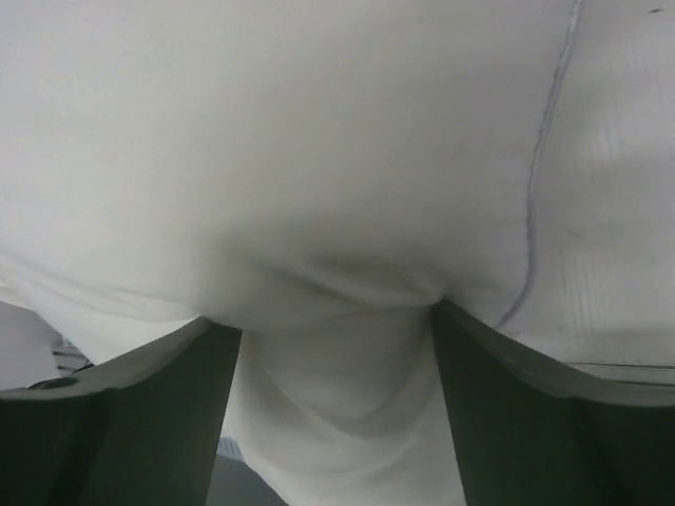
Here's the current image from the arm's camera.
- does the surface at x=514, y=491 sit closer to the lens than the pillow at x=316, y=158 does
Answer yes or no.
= yes
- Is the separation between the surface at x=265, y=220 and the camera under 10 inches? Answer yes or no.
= yes
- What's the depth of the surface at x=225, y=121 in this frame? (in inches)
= 6.2
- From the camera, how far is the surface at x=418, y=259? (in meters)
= 0.147
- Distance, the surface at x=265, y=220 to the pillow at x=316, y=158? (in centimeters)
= 2.9
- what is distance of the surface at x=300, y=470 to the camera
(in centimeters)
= 15.8
